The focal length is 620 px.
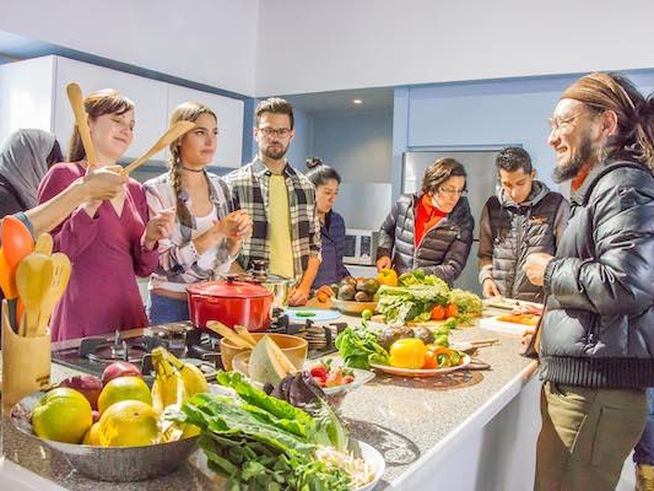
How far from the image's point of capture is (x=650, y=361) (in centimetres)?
141

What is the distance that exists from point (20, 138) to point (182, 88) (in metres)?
2.03

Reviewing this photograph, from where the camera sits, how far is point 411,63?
411cm

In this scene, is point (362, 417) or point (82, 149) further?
point (82, 149)

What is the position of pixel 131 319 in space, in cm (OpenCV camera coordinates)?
(-54, 21, 173)

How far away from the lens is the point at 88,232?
5.20 feet

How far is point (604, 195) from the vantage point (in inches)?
54.9

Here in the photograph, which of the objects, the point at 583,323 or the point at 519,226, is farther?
the point at 519,226

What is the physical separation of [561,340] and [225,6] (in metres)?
3.80

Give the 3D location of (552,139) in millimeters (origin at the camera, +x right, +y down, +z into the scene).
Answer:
(564, -265, 1567)

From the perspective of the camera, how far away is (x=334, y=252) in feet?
10.6

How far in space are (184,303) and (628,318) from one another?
1300 millimetres

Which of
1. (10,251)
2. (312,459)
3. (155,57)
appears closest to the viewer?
(312,459)

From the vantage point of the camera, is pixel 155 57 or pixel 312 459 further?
pixel 155 57

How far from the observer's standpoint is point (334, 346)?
1.53 m

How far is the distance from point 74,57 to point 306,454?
3.51 m

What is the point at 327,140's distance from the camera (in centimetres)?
561

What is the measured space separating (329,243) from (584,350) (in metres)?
1.93

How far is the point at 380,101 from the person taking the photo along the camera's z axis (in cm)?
480

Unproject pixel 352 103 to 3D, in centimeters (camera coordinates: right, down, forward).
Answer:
(21, -113, 499)

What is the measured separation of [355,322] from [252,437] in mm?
1246

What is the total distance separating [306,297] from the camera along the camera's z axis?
2230mm

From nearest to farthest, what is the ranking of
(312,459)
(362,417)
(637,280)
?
1. (312,459)
2. (362,417)
3. (637,280)
